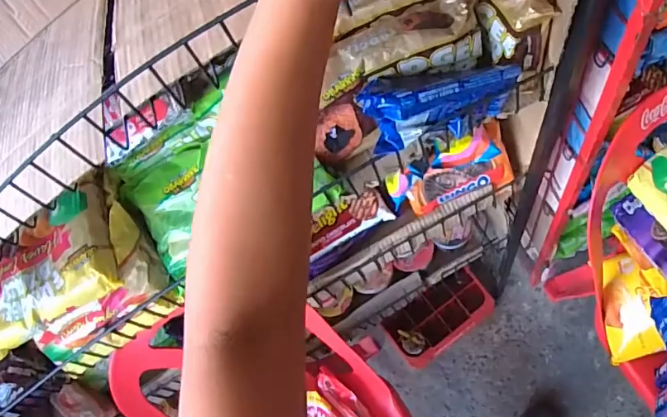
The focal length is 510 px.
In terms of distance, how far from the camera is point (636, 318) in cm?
74.3

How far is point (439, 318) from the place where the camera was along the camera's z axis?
1.289 metres

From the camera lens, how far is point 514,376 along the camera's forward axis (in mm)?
1239

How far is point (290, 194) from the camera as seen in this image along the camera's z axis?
0.806ft

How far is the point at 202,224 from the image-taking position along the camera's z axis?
24.3 cm

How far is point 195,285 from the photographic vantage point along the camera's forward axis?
24.2 cm

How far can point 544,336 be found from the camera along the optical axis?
1.256 m

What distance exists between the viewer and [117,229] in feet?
1.801

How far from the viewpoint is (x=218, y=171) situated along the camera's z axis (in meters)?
0.238

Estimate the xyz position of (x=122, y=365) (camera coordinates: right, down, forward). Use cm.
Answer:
(-34.4, 22.3, 71.9)
